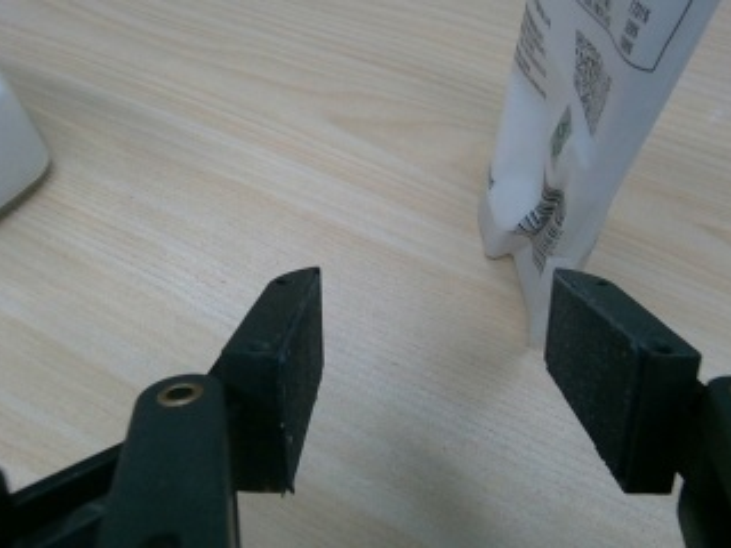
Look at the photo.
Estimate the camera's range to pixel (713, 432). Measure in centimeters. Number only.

6.0

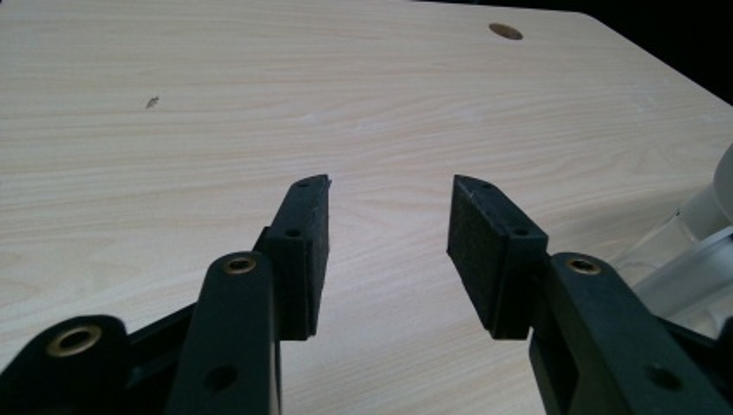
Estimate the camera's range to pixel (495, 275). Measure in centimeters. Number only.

8.2

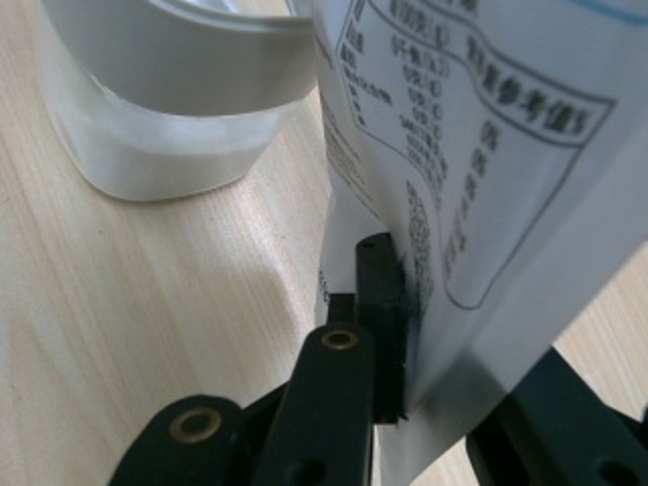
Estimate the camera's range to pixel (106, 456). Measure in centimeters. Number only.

14.7

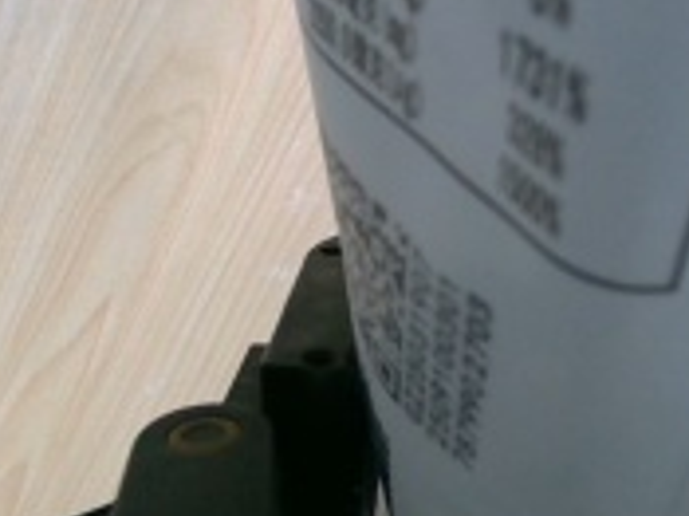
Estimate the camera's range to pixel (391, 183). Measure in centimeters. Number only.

6.1

